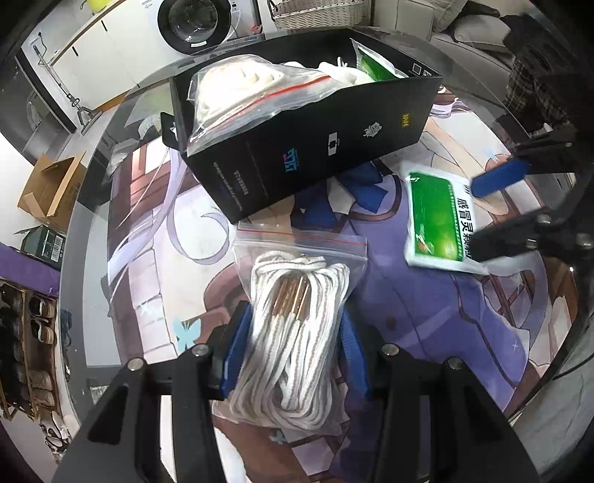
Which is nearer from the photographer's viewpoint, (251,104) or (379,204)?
(251,104)

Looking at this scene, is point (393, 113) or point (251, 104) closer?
point (251, 104)

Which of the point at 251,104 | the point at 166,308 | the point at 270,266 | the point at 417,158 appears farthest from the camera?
the point at 417,158

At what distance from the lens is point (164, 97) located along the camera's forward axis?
0.35m

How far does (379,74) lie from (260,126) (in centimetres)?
12.3

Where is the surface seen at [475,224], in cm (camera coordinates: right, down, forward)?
(13.6, -1.7, 13.3)

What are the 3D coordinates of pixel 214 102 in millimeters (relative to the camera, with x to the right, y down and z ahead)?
(-42, -74, 94)

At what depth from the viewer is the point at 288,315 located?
104 mm

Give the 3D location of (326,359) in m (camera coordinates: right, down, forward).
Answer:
(0.015, 0.052, 0.098)

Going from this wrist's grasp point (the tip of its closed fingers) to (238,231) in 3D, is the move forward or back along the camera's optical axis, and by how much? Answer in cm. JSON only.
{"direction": "forward", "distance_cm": 2.0}

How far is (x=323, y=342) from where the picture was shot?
9.8 centimetres

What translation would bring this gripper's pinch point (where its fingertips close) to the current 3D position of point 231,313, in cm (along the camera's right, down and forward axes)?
(-3.9, 0.6, 0.2)

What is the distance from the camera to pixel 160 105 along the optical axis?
0.34m

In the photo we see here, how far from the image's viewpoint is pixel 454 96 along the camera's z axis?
197 mm

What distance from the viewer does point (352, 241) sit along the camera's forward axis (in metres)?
0.14

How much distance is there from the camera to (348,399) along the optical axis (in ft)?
0.35

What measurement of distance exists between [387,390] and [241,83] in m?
0.15

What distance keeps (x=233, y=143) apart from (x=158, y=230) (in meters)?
0.11

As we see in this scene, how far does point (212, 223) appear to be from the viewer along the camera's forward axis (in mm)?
156

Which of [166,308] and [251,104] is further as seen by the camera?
[166,308]

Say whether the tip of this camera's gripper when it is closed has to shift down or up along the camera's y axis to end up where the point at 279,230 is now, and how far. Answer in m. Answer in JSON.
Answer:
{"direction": "up", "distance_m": 0.046}

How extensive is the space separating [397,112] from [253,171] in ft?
0.34

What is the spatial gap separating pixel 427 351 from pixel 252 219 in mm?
144

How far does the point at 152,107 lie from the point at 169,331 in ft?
1.46

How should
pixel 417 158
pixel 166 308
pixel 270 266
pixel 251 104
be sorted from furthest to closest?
1. pixel 417 158
2. pixel 166 308
3. pixel 270 266
4. pixel 251 104

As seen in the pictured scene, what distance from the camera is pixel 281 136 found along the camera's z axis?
10.6 centimetres

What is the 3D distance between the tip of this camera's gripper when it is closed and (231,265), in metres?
0.05
